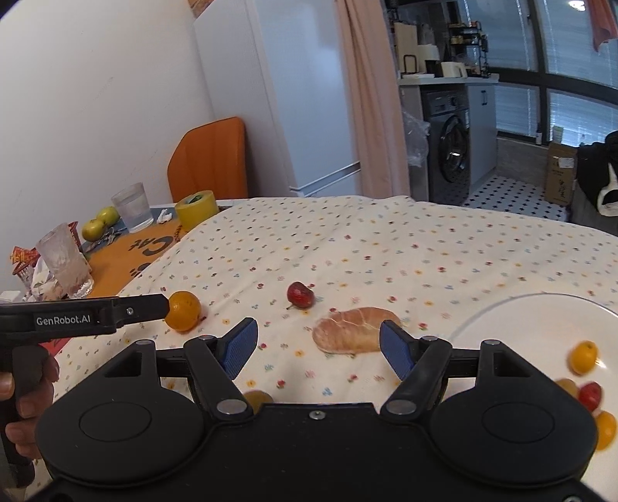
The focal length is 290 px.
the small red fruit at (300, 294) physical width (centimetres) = 2.8
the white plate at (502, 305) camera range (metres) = 0.175
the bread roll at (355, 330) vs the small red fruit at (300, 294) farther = small red fruit
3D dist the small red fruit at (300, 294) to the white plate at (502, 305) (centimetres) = 17.3
